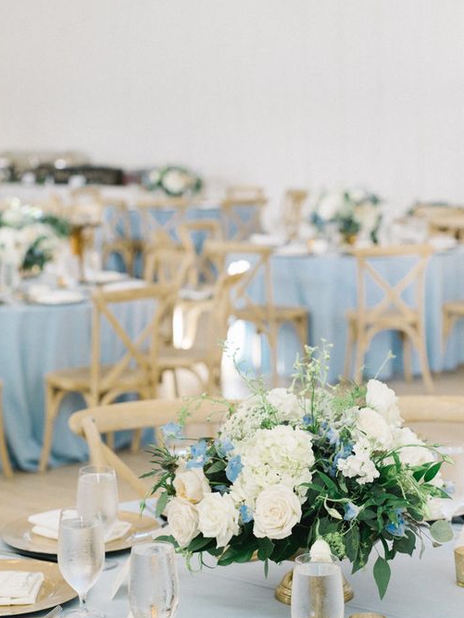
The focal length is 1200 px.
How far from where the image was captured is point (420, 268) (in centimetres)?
679

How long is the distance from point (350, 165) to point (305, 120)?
792 mm

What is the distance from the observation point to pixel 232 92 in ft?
46.2

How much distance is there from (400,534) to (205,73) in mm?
12980

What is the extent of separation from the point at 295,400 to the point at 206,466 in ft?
0.56

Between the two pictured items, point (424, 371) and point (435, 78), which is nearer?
point (424, 371)

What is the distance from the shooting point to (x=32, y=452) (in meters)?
5.50

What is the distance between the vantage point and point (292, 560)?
1.82 metres

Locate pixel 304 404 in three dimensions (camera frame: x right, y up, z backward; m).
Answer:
(0.11, -0.15, -1.86)

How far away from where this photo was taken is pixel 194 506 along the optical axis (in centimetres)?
176

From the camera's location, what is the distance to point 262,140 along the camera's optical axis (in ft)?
45.4

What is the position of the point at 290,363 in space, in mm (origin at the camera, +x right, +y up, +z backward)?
(363, -337, -7485)

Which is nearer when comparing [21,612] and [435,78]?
[21,612]

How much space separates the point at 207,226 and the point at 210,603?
682cm

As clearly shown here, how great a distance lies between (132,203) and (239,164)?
8.94ft

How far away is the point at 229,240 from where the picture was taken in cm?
1120

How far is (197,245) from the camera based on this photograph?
34.7 ft

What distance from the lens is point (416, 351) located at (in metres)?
7.48

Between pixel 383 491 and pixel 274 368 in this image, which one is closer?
pixel 383 491

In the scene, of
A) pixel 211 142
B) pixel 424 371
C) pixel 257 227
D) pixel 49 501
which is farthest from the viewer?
pixel 211 142

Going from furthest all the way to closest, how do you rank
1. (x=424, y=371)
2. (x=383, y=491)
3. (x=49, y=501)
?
(x=424, y=371), (x=49, y=501), (x=383, y=491)

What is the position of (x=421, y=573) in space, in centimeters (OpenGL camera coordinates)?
(32, -45, -201)

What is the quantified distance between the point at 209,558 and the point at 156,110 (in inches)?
511
